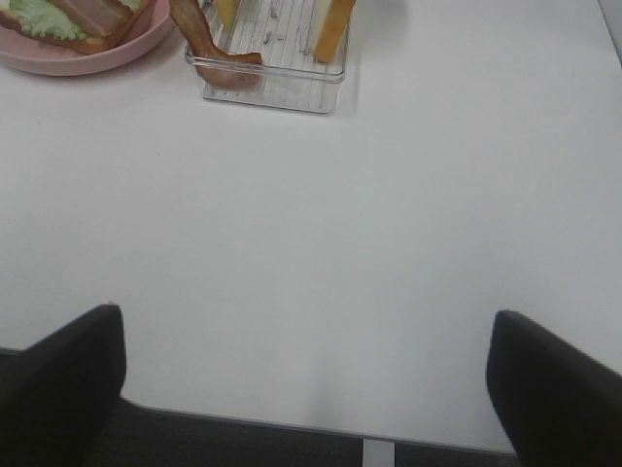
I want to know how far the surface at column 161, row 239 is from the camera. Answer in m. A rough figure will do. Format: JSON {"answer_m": 0.36}
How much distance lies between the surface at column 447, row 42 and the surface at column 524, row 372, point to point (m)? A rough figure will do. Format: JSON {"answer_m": 0.45}
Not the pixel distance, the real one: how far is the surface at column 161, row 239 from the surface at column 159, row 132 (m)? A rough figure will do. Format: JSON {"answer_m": 0.10}
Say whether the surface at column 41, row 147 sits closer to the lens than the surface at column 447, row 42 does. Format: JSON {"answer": true}
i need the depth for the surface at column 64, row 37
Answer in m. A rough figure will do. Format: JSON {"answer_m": 0.43}
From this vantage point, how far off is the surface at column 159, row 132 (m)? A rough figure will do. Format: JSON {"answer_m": 0.41}
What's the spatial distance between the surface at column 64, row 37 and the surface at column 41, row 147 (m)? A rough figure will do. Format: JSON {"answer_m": 0.10}
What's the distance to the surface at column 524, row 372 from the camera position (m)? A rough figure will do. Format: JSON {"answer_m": 0.11}
